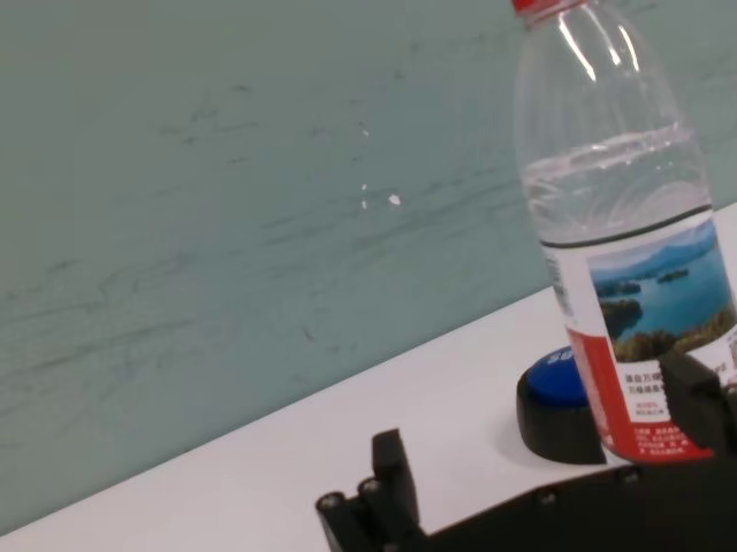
Operator: Depth of point (161, 48) from the viewer? (in centimetres)
Robot: 48.8 cm
Operator: So how far is point (217, 64) from point (248, 232)? (in centimetres)
Robot: 12.3 cm
Operator: What distance is there between point (320, 194) and point (215, 20)? (in centimetres)
Robot: 14.5 cm
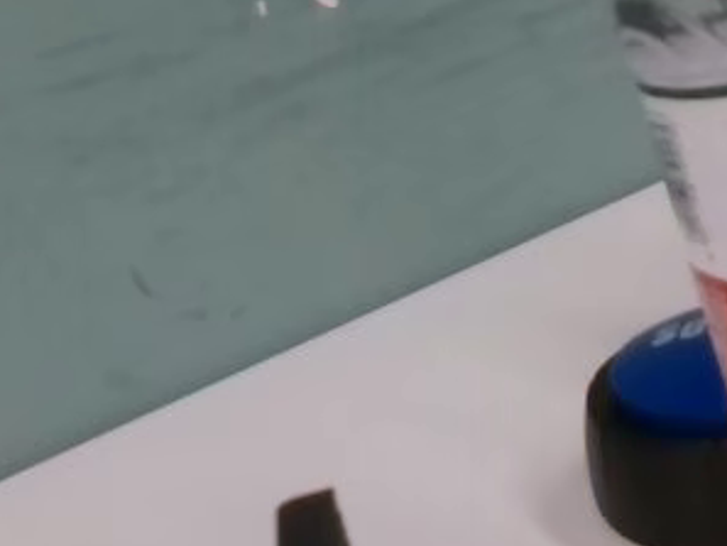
Operator: Depth of point (647, 522) from the viewer? (in centimetres)
Robot: 35.9 cm
Operator: So how far is point (378, 23) from point (400, 295)? (in centimetres)
Robot: 10.9 cm
Operator: What distance is there between point (179, 451) and point (223, 96)? (in centimetres)
Robot: 13.4 cm
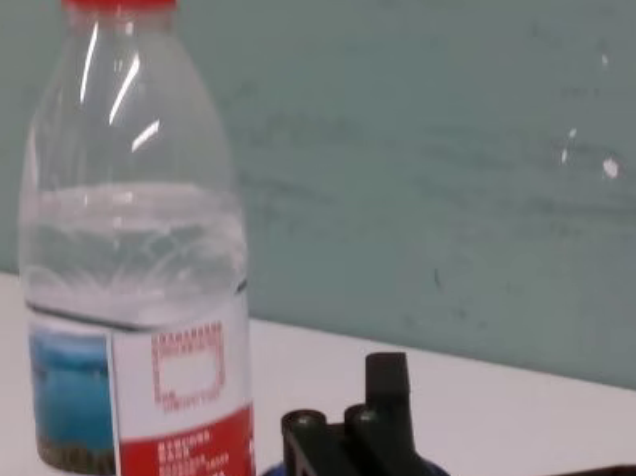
Operator: Depth of point (485, 41) from the viewer? (in centimetres)
Robot: 54.8 cm
Operator: So how far is point (482, 151) from point (446, 369)? (in centimetres)
Robot: 13.0 cm
Operator: What distance is there between point (20, 418) and point (234, 94)? (in centimetres)
Robot: 25.6 cm
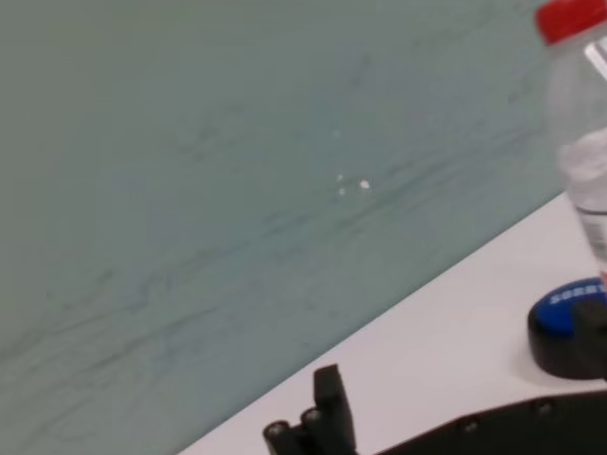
Operator: Depth of point (539, 257) from the viewer? (in centimetres)
Robot: 58.1 cm
Operator: So how far is point (539, 257) from point (225, 268)? (in centimetres)
Robot: 29.4 cm
Operator: What distance is there between point (188, 301) and point (268, 372)? (in centimetres)
Robot: 10.2 cm
